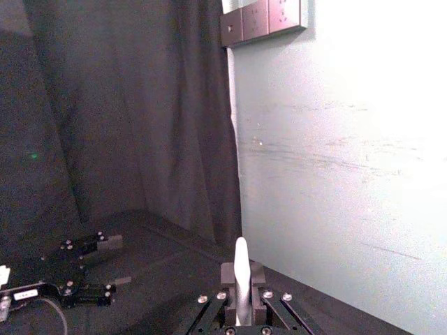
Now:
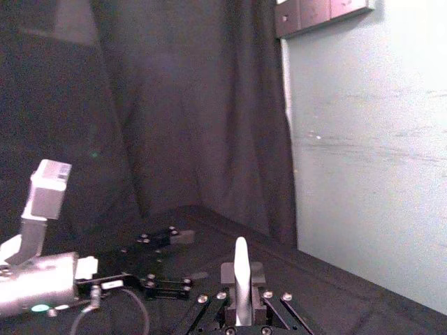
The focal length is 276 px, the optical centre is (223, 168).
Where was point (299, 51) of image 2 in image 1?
[243, 61]
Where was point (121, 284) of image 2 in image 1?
[35, 293]
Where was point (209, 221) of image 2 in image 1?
[151, 225]
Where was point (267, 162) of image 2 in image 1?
[213, 166]
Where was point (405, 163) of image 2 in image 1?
[334, 170]
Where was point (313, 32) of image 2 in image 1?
[256, 43]
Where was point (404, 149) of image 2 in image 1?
[333, 157]
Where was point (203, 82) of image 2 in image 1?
[148, 85]
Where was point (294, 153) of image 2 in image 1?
[239, 158]
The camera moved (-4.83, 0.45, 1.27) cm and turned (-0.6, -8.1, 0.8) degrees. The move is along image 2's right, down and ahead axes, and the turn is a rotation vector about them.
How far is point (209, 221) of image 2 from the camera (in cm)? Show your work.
Same point in image 1: (151, 225)
Lens distortion: small
Without the rotation = (151, 225) rotated by (0.6, 8.1, -0.8) degrees = (192, 221)
Disparity in x = 192 − 209 = -17 px
Pixels from centre = 192 − 223 = -31 px
Depth = (focal length × move right − pixels from centre × move ahead) / disparity = (276 × (-4.83) − (-31) × 1.27) / (-17) = (-1333.08 − (-39.37)) / (-17) = -1293.71 / (-17) = 76.1 cm
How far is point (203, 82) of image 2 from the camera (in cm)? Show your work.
Same point in image 1: (148, 85)
Lens distortion: small
Without the rotation = (148, 85) rotated by (0.6, 8.1, -0.8) degrees = (187, 85)
Disparity in x = 187 − 203 = -16 px
Pixels from centre = 187 − 223 = -36 px
Depth = (focal length × move right − pixels from centre × move ahead) / disparity = (276 × (-4.83) − (-36) × 1.27) / (-16) = (-1333.08 − (-45.72)) / (-16) = -1287.36 / (-16) = 80.5 cm
